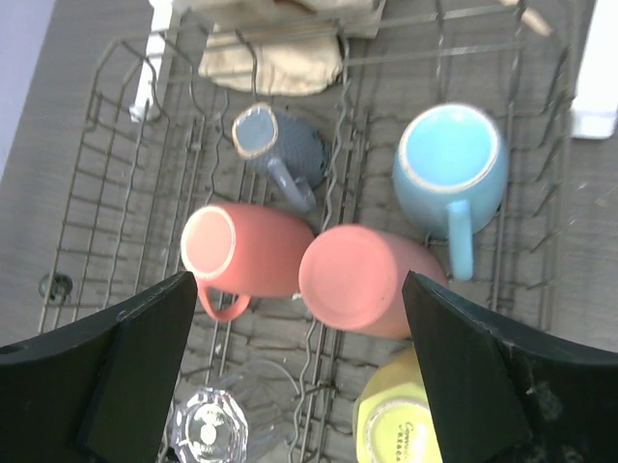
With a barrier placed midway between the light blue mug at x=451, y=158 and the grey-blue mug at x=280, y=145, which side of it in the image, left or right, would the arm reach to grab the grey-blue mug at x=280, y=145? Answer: left
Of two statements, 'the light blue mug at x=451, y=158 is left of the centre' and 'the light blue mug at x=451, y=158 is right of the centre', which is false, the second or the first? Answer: the first
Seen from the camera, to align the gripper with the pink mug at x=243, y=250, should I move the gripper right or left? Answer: left
